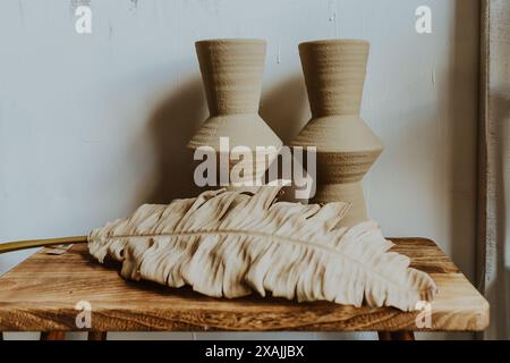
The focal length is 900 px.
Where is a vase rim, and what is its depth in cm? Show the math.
Location: (231, 41)
Opposite edges: (195, 42), (264, 40)
Apparent span = sqrt((264 - 195)^2 + (42 - 40)^2) = 69 px
Actual span ≈ 9.4 cm
Distance from the camera = focal length * actual span / apparent span = 900 * 9.4 / 69 = 122.6 cm
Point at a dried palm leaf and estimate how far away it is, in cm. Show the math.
Location: (262, 252)
Opposite edges: (92, 231), (428, 276)
Apparent span = sqrt((428 - 92)^2 + (276 - 231)^2) = 339 px
Actual span ≈ 41.2 cm
Distance from the camera = focal length * actual span / apparent span = 900 * 41.2 / 339 = 109.4 cm
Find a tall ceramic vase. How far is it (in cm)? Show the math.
Location: (338, 121)
Opposite edges: (331, 40), (347, 224)
Apparent span = sqrt((347 - 331)^2 + (224 - 40)^2) = 185 px
Actual span ≈ 25.6 cm
Distance from the camera = focal length * actual span / apparent span = 900 * 25.6 / 185 = 124.5 cm
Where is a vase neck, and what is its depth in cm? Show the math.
Location: (334, 76)
Opposite edges: (333, 41), (336, 114)
Apparent span = sqrt((336 - 333)^2 + (114 - 41)^2) = 73 px
Actual span ≈ 10.0 cm
Distance from the camera = focal length * actual span / apparent span = 900 * 10.0 / 73 = 123.3 cm
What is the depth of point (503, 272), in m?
1.40
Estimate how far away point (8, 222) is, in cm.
149.4
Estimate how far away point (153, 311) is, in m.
1.05
